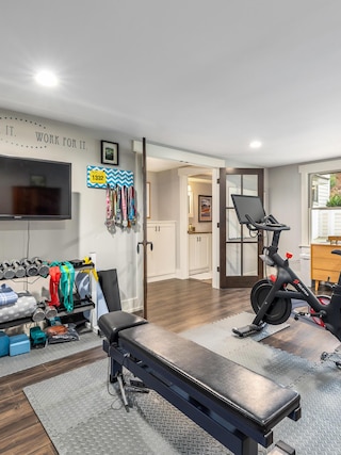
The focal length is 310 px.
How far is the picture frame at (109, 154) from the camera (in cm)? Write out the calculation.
Edges: (109, 141), (109, 165)
Physical size ≈ 29.5 cm
Size in the image = 165 − 141 = 24 px
Depth = focal length × physical size / size in the image = 310 × 29.5 / 24 = 381.0 cm
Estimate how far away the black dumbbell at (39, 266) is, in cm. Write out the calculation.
Edges: (39, 257), (39, 276)
Physical size ≈ 17.3 cm
Size in the image = 276 − 257 = 19 px
Depth = focal length × physical size / size in the image = 310 × 17.3 / 19 = 282.3 cm
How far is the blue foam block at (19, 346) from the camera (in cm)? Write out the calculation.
Edges: (19, 334), (19, 355)
Physical size ≈ 19.0 cm
Size in the image = 355 − 334 = 21 px
Depth = focal length × physical size / size in the image = 310 × 19.0 / 21 = 280.5 cm
